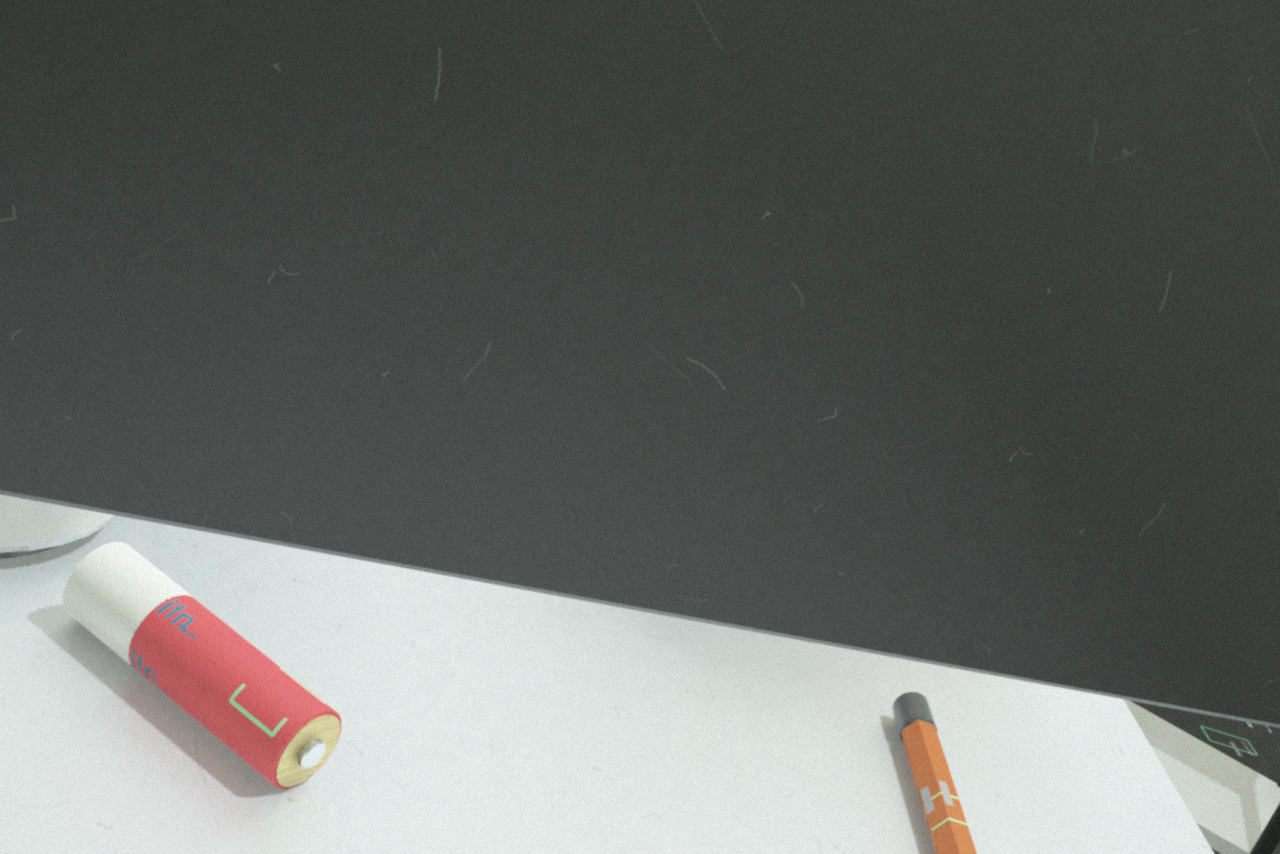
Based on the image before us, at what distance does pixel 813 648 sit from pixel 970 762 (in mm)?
42

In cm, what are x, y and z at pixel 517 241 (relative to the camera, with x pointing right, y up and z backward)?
(-1.2, 1.8, -18.8)

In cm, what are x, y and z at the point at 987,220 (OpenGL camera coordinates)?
(3.6, 2.1, -20.3)

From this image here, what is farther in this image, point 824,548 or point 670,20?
point 824,548

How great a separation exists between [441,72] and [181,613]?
153 millimetres

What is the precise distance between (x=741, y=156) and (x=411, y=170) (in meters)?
0.032

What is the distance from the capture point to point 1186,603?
0.237 metres

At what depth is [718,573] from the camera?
0.701ft

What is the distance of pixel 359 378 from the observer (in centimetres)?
19.0

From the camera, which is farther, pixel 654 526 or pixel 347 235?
pixel 654 526

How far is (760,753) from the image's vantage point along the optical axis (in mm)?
367

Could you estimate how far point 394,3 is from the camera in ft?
0.571

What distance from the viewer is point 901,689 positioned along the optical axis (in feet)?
1.363

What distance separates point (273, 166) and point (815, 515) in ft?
0.235

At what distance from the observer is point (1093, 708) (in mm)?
445

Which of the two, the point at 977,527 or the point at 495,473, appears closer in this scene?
the point at 495,473

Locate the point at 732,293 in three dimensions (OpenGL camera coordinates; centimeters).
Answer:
(0.9, 1.3, -19.8)

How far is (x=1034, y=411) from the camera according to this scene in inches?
8.53

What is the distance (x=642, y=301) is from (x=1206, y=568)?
0.274 feet

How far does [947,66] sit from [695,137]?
2.6 centimetres

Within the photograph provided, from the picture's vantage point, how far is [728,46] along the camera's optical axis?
0.608ft
